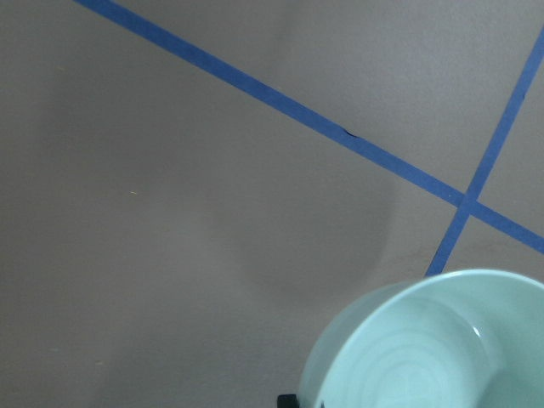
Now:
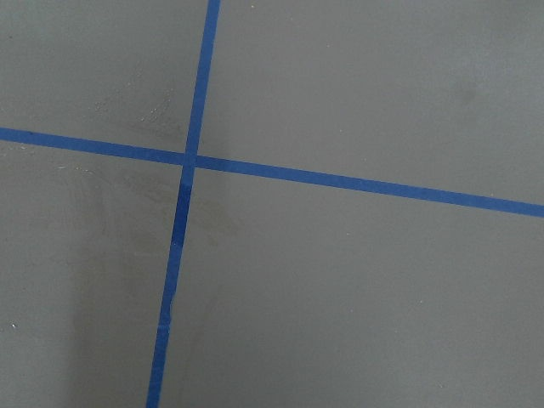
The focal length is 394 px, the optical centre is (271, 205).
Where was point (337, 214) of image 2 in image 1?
[51, 32]
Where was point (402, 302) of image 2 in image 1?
[107, 185]
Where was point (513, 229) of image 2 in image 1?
[290, 141]
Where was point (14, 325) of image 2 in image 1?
out of view
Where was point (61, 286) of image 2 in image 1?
out of view
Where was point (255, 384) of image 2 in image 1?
out of view
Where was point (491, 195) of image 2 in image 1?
[278, 86]
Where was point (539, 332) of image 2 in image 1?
[276, 280]
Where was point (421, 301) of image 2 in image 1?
[134, 192]
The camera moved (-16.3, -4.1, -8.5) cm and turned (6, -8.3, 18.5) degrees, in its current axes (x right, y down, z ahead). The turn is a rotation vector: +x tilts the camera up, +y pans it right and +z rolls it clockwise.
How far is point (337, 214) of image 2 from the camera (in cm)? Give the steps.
Same point in image 1: (51, 32)
Lens distortion: small
Without the rotation = (51, 32) rotated by (-6, 8.3, -18.5) degrees = (93, 150)
Disparity in x = 93 - 337 = -244 px
Pixels from centre = 93 - 271 = -178 px
Depth = (focal length · move right - pixels from centre · move ahead) / disparity = (394 · (-16.3) - (-178) · (-8.5)) / (-244) = (-6422.2 - 1513) / (-244) = -7935.2 / (-244) = 32.5 cm
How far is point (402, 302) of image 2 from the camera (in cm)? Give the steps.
Same point in image 1: (107, 185)
Lens distortion: small
Without the rotation = (107, 185) rotated by (-6, 8.3, -18.5) degrees = (177, 268)
Disparity in x = 177 - 402 = -225 px
Pixels from centre = 177 - 271 = -94 px
Depth = (focal length · move right - pixels from centre · move ahead) / disparity = (394 · (-16.3) - (-94) · (-8.5)) / (-225) = (-6422.2 - 799) / (-225) = -7221.2 / (-225) = 32.1 cm
